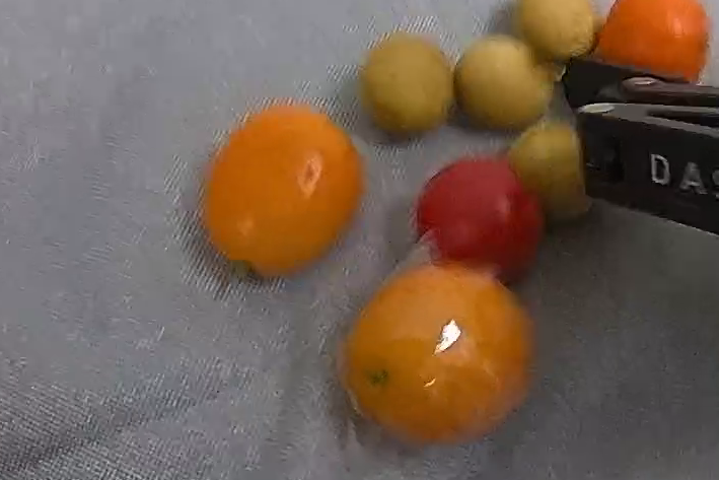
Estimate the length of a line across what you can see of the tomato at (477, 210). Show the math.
True span ≈ 2.9 cm
Edge pixels: (421, 194), (541, 229)
Span in pixels = sqrt((541 - 421)^2 + (229 - 194)^2) = 125 px
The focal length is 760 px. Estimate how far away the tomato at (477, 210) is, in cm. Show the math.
Distance = focal length * true span / span in pixels = 760 * 2.9 / 125 = 17.6 cm
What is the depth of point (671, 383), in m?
0.167
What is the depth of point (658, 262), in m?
0.180
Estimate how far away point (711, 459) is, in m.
0.159
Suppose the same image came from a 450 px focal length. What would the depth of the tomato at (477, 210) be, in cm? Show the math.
Distance = focal length * true span / span in pixels = 450 * 2.9 / 125 = 10.4 cm
